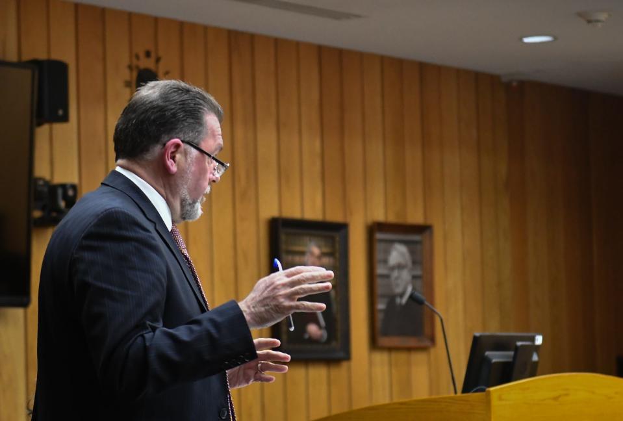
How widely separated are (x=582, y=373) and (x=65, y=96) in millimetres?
3955

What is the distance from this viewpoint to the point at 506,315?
12782mm

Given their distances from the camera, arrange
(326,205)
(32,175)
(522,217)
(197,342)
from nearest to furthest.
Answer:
(197,342) < (32,175) < (326,205) < (522,217)

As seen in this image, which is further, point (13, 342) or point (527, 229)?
point (527, 229)

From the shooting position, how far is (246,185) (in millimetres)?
10434

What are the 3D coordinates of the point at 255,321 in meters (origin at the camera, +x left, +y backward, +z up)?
(0.12, -3.81, -0.23)

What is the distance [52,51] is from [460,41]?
3.00m

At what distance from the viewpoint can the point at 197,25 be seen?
33.6 ft

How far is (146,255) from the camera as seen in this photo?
376 cm

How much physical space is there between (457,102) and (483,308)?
142cm

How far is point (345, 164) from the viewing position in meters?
11.3

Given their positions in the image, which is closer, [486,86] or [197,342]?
[197,342]

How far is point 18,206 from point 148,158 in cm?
446

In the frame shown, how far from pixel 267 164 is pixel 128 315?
7036 mm

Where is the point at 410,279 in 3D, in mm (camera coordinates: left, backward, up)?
(-635, -11794, -441)

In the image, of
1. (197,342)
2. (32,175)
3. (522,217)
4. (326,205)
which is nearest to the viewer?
(197,342)

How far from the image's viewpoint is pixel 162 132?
4.22 m

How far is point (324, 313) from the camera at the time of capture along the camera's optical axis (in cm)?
1087

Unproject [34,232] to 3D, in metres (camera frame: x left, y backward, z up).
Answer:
(1.35, -8.93, -0.11)

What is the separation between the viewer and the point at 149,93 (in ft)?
14.0

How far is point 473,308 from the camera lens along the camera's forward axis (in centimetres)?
1241

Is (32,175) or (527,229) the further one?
(527,229)

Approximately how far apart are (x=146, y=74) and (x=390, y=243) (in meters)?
2.60
